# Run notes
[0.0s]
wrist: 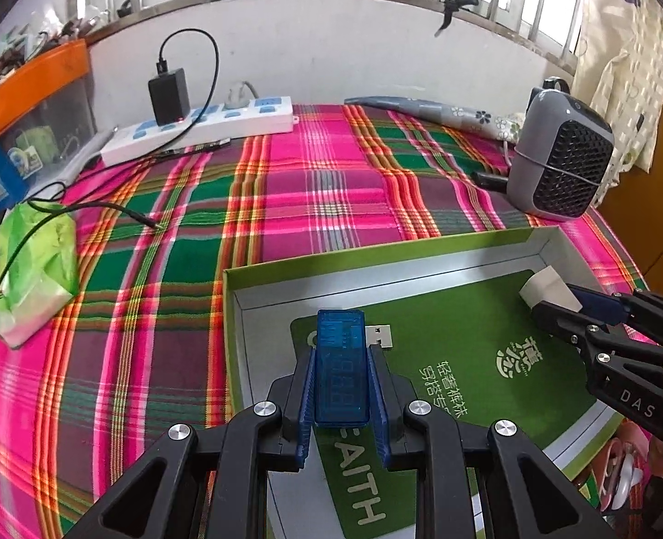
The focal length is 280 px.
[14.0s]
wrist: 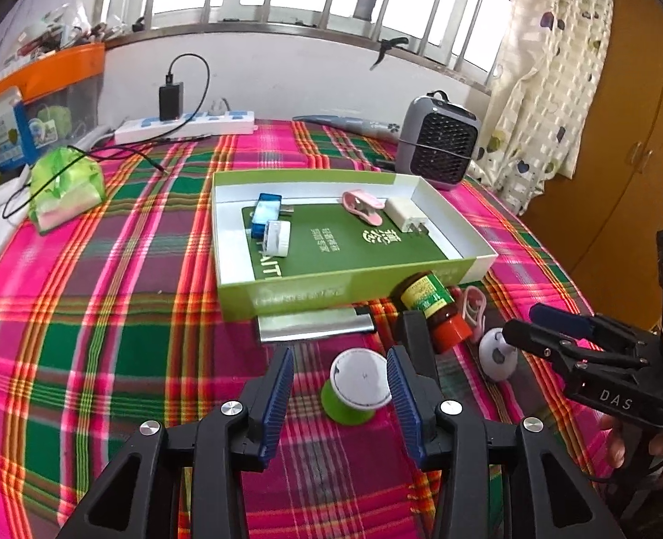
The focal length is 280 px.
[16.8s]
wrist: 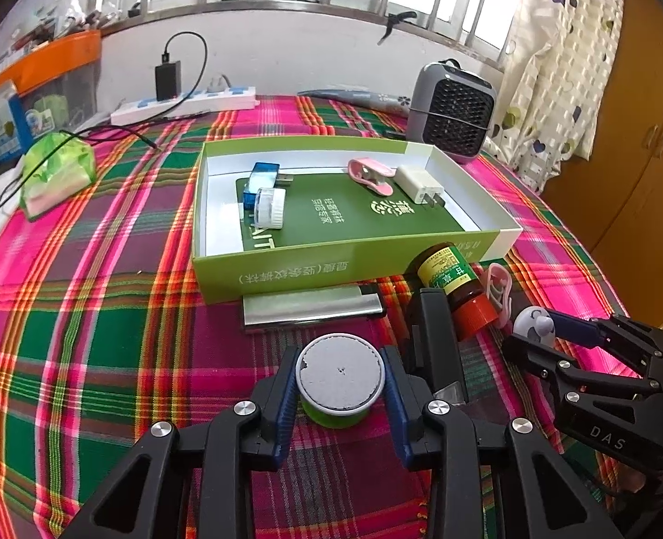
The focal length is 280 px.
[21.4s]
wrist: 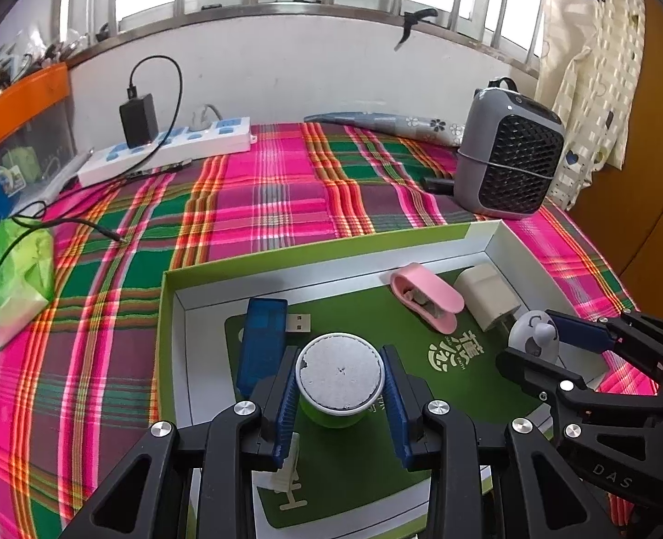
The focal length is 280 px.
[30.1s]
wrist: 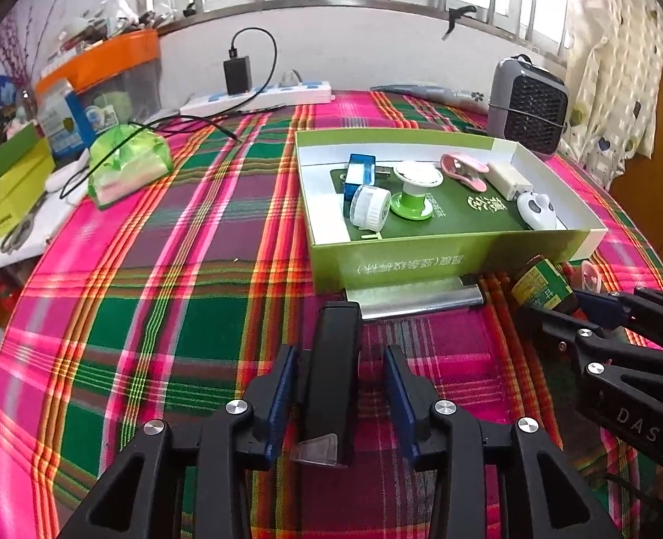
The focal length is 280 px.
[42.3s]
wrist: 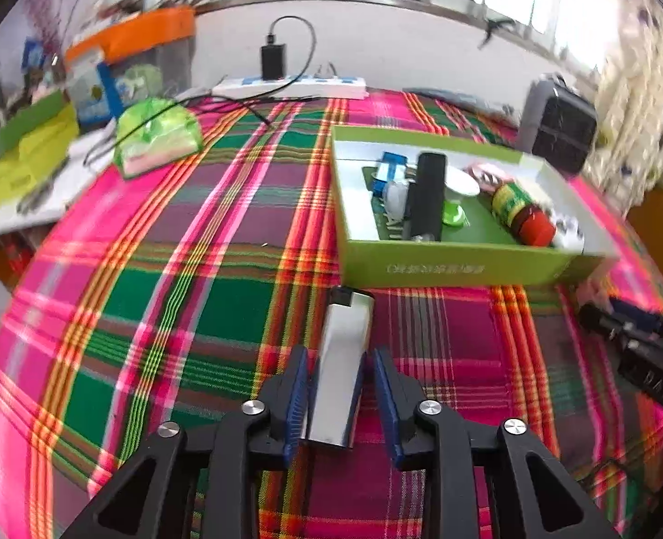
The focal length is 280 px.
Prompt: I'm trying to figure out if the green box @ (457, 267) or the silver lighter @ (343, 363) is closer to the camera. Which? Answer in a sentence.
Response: I'd say the silver lighter.

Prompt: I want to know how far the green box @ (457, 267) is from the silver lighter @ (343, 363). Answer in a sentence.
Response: It's about 0.079 m.

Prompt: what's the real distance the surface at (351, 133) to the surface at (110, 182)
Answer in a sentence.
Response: That's roughly 0.260 m.

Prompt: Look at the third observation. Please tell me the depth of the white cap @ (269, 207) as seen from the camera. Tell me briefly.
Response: Roughly 0.171 m.

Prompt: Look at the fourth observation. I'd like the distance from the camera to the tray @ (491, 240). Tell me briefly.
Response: Looks like 0.209 m.

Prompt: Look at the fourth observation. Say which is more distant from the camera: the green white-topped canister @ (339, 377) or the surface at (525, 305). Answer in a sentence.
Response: The surface at (525, 305) is the farther one.

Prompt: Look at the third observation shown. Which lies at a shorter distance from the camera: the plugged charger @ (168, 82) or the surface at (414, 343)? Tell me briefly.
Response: The surface at (414, 343), I think.

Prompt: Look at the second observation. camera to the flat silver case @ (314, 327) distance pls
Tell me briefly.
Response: Around 0.174 m.

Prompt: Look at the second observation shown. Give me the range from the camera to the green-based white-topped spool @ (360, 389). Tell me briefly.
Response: Close to 0.125 m.

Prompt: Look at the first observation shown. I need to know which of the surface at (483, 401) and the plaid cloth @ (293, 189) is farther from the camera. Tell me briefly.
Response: Looks like the plaid cloth @ (293, 189).

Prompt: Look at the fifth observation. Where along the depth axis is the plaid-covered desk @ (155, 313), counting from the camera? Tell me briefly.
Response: About 0.142 m from the camera.

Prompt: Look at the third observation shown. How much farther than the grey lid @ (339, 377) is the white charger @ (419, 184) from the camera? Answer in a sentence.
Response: The white charger @ (419, 184) sits 0.136 m further back.

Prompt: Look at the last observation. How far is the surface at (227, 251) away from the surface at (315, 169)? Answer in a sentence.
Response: It's about 0.109 m.

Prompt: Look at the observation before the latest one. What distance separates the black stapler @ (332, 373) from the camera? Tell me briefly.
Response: Estimated at 0.098 m.

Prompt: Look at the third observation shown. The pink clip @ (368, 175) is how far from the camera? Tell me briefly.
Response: Depth: 0.246 m.

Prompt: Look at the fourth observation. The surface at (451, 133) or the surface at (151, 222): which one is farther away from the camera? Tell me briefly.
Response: The surface at (451, 133), I'd say.

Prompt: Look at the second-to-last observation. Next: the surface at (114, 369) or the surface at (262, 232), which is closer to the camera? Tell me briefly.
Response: The surface at (114, 369), it seems.

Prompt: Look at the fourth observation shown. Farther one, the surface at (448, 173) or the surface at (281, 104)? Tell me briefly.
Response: Farther: the surface at (281, 104)

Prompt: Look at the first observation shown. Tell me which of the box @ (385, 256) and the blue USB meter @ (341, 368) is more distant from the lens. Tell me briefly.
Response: the box

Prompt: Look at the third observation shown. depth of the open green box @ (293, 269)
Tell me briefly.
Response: Estimated at 0.144 m.

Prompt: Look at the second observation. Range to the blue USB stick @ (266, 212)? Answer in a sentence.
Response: The depth is 0.236 m.

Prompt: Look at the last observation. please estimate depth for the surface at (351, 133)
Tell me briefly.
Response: Looks like 0.223 m.

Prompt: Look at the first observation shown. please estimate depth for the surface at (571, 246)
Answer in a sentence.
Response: Its depth is about 0.159 m.

